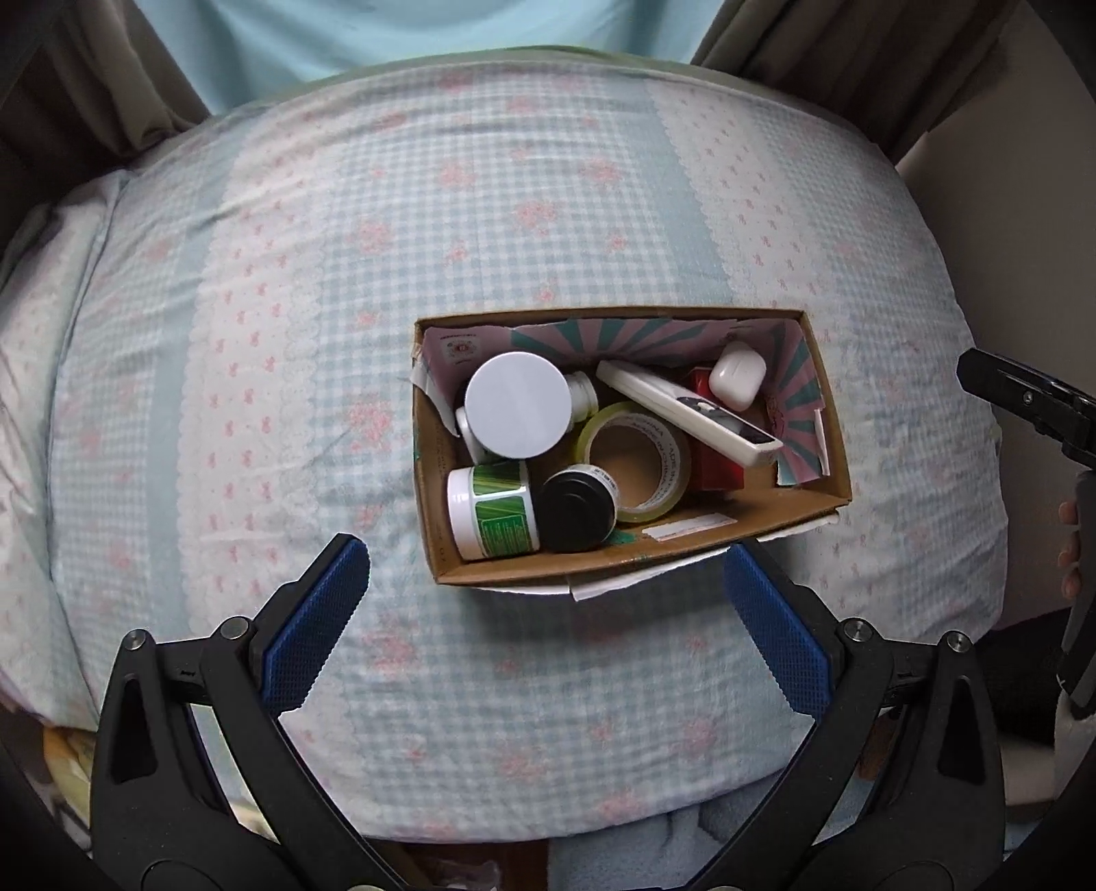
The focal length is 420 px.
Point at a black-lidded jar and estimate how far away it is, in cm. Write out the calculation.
Position in the image: (576, 511)
Opposite edges: (535, 514), (616, 504)
Size in the image = √((616 − 535)² + (514 − 504)²) = 82 px
Real size ≈ 5.2 cm
Distance from the camera = focal length × real size ÷ size in the image = 420 × 5.2 ÷ 82 = 26.6 cm
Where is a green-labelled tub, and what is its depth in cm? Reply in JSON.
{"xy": [490, 511], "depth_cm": 26.5}
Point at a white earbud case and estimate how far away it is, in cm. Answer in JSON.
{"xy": [737, 375], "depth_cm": 31.0}
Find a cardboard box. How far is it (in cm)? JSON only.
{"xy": [713, 542], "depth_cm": 23.3}
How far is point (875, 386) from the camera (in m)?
0.425
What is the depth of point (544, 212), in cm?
38.6
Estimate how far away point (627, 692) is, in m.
0.302
